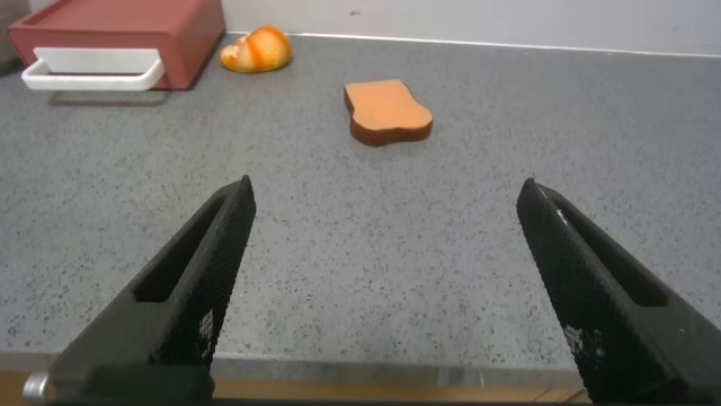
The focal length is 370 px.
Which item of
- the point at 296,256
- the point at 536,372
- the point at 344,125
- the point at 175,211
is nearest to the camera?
the point at 536,372

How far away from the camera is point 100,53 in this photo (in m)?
0.447

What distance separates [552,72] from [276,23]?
46.3cm

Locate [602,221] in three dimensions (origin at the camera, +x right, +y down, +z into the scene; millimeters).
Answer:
(236, 14, 351)

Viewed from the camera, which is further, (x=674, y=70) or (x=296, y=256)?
(x=674, y=70)

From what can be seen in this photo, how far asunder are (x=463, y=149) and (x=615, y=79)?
340 mm

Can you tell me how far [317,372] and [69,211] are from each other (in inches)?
11.01

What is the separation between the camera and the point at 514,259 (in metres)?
0.316

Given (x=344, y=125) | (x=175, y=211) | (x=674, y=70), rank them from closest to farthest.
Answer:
(x=175, y=211)
(x=344, y=125)
(x=674, y=70)

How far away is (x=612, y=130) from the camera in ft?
1.521

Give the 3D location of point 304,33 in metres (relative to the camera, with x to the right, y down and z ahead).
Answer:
(-0.093, -0.304, 0.638)

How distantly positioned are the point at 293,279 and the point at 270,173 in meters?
0.134

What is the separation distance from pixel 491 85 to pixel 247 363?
487 mm

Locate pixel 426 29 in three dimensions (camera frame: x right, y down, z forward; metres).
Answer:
(0.119, -0.307, 0.632)

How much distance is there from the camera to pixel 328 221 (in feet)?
1.113

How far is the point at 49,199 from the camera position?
35.0 centimetres

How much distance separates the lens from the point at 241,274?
0.299m

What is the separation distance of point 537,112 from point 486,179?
0.572ft

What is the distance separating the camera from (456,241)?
0.328 meters

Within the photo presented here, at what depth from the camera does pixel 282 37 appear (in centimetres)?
53.2

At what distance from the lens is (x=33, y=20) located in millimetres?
450

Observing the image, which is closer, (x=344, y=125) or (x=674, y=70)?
(x=344, y=125)
